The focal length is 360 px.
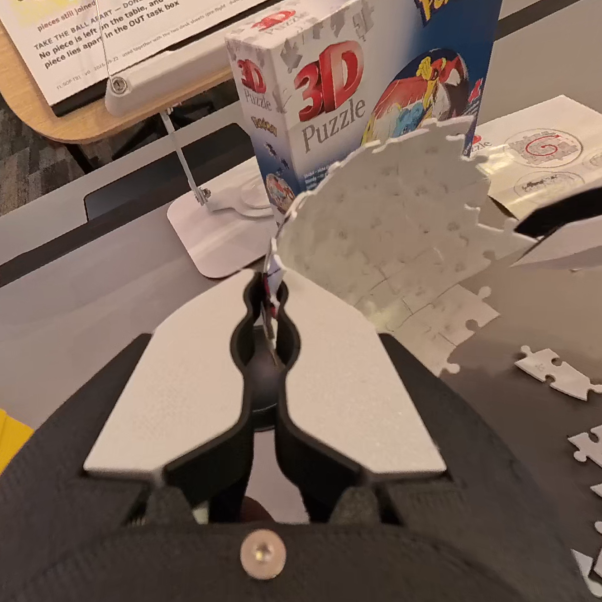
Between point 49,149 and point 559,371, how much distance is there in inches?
115.79

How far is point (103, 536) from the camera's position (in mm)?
48

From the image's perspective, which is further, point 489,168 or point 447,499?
point 489,168

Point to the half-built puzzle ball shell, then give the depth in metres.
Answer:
[386, 224], 0.182 metres

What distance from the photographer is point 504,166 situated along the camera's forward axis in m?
0.38

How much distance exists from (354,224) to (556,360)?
18.3 cm

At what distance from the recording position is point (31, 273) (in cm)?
42.5

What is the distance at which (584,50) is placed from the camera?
47.8 centimetres

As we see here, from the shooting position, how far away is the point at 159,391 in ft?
0.25

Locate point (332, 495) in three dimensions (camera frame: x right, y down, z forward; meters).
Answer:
(0.005, 0.037, 0.070)

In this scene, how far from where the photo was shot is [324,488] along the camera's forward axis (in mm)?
70

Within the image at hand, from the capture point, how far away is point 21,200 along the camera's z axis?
1.93 metres

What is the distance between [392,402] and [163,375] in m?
0.05

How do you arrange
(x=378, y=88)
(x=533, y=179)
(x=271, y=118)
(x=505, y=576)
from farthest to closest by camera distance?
(x=533, y=179), (x=378, y=88), (x=271, y=118), (x=505, y=576)

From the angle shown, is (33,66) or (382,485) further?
(33,66)

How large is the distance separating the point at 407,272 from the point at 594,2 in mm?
621

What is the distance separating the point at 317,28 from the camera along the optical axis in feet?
0.64

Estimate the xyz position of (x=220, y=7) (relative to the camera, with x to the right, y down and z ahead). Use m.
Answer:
(-0.061, -0.216, 0.264)
